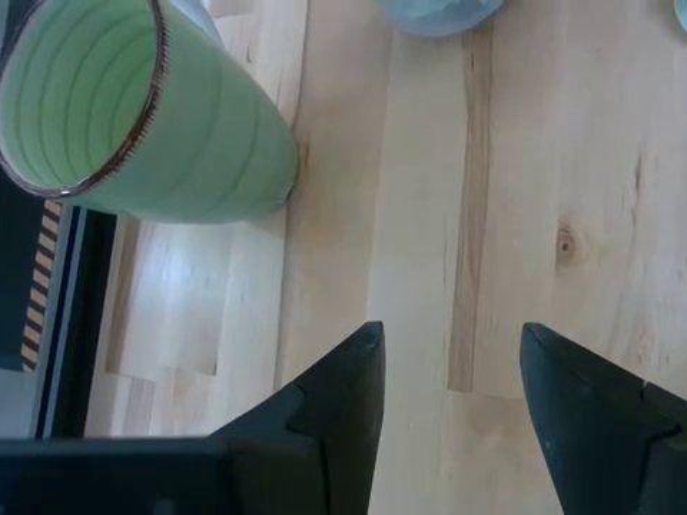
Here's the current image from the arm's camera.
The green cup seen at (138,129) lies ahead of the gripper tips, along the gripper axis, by 6 cm.
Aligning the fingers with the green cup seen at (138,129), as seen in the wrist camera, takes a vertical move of 5 cm up.
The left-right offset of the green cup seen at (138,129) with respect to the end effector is 10 cm to the left.
